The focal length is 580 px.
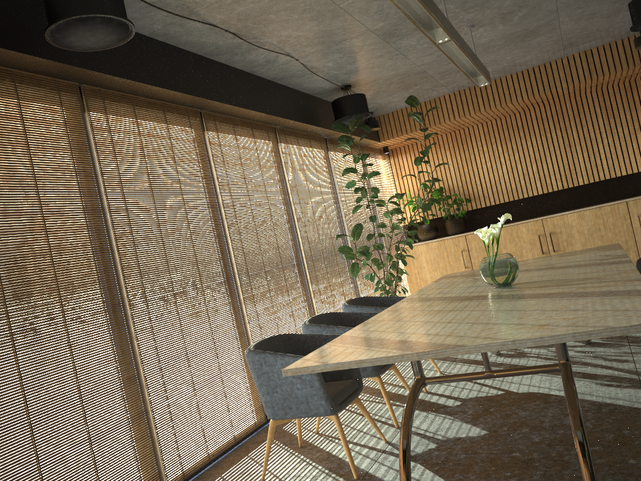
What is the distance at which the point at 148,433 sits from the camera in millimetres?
4116

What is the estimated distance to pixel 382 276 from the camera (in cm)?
912

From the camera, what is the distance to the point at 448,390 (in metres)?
5.27

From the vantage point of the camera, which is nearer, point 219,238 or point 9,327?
point 9,327

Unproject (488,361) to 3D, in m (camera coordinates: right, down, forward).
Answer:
(0.97, 0.69, 3.31)

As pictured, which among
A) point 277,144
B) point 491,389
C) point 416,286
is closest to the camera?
point 491,389

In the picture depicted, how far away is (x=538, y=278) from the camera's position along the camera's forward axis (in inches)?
174

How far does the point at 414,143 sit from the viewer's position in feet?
34.5

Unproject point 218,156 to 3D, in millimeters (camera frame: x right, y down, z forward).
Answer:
(-1002, -827, 5645)

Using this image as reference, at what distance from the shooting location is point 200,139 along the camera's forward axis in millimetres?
5436

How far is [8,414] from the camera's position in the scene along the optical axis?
323cm

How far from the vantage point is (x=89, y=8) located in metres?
3.26

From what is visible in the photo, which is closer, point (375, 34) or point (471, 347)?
point (471, 347)

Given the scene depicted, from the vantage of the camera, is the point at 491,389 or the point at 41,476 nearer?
the point at 41,476

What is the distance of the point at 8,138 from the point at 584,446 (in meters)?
3.68

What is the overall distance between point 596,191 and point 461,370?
5.27 m

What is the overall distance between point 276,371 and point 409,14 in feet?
8.33

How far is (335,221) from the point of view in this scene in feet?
26.0

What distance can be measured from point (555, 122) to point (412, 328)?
24.2ft

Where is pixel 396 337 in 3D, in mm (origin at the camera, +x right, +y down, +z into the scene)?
(426, 548, 3240)

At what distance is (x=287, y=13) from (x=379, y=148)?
5677mm

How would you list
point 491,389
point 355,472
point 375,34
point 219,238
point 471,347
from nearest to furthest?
1. point 471,347
2. point 355,472
3. point 491,389
4. point 219,238
5. point 375,34

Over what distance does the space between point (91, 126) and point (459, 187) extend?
7.32 m
